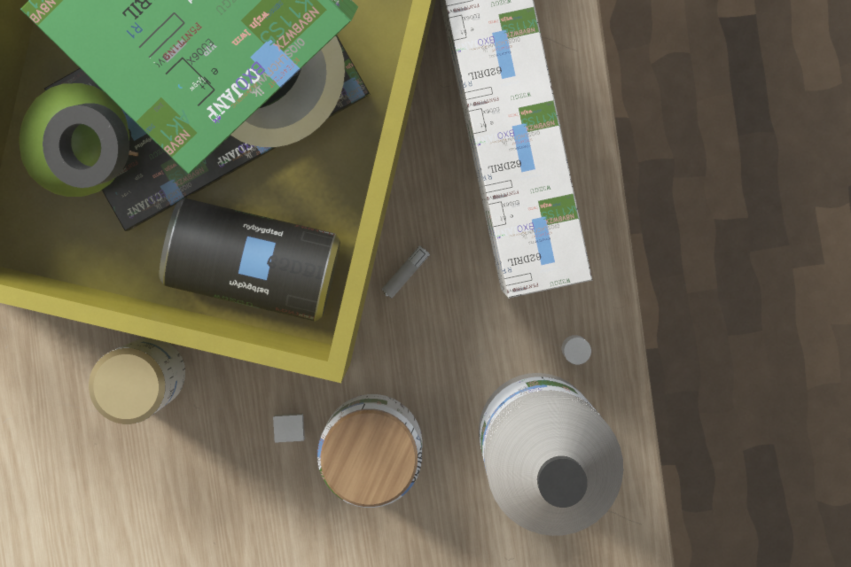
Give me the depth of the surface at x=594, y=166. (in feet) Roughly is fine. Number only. 5
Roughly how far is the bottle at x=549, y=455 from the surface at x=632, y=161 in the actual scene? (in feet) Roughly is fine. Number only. 4
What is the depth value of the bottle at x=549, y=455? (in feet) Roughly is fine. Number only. 4
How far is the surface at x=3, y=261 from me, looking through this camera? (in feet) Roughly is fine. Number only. 5
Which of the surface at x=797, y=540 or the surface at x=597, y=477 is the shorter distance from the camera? surface at x=597, y=477
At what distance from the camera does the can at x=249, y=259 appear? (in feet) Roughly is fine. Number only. 5
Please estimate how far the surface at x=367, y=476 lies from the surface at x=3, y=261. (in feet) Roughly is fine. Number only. 1
